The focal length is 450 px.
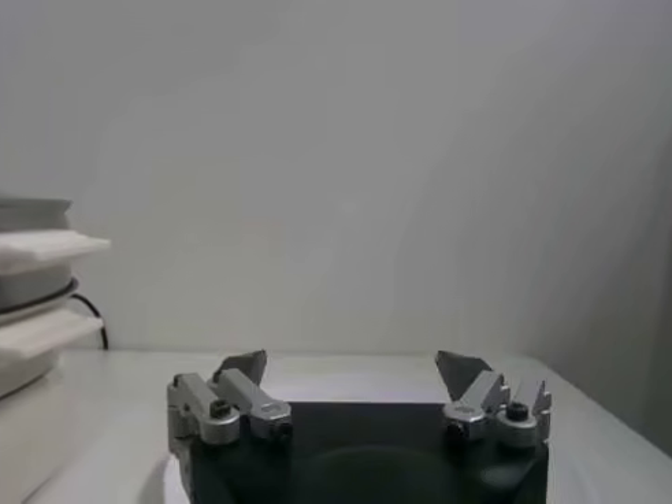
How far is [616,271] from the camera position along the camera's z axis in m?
0.641

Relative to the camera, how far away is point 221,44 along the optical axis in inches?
24.09

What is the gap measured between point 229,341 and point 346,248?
0.219 meters

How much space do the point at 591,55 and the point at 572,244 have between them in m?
0.257

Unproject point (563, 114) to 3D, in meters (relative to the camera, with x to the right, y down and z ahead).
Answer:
(0.312, -0.189, 0.616)

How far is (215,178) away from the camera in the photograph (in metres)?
0.629

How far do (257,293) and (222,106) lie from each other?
26.7cm

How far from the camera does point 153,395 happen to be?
19.71 inches

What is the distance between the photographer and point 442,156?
622 mm

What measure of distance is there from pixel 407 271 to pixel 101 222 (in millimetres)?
442

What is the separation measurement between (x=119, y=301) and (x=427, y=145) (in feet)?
1.620

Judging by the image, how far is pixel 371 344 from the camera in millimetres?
651

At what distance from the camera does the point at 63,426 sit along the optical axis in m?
0.356

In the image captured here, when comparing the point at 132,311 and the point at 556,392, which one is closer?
the point at 556,392

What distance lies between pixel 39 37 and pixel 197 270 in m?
0.391

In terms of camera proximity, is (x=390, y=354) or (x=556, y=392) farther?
(x=390, y=354)

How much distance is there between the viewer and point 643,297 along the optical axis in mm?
645

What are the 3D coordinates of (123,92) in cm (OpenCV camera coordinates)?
(-29.7, -22.2, 62.0)

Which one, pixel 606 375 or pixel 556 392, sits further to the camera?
pixel 606 375

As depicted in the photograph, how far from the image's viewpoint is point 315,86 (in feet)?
2.015

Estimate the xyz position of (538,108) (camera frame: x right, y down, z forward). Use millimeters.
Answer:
(278, -196, 615)
